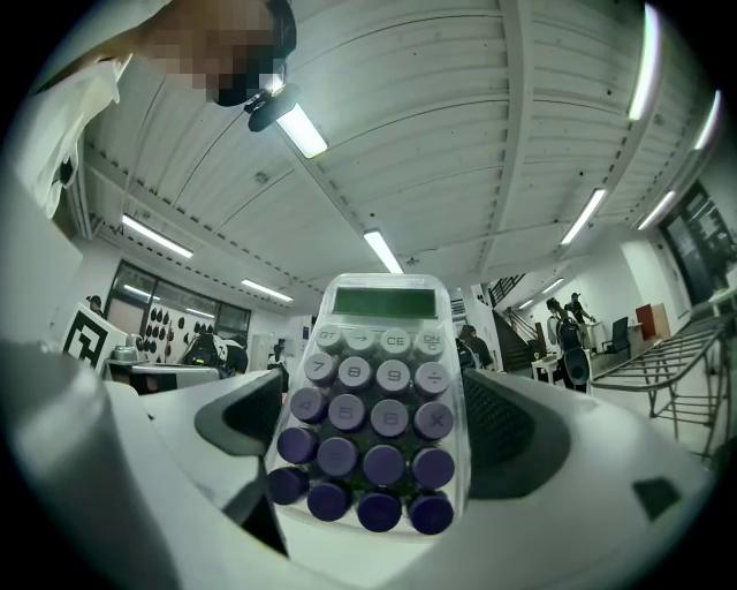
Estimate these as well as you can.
> Which sits further from the lens, the spot at (229, 214) or the spot at (314, 288)? Reply in plain English.
The spot at (314, 288) is deeper.
> Which sits further from the lens, the spot at (451, 157) or the spot at (437, 237)? Reply in plain English.
The spot at (437, 237) is deeper.
> Which sits further from the lens, the spot at (403, 256) or the spot at (261, 184)? Reply in plain English.
The spot at (403, 256) is deeper.
> depth of the spot at (298, 168)
Reply in plain English.
About 1.24 metres from the camera.
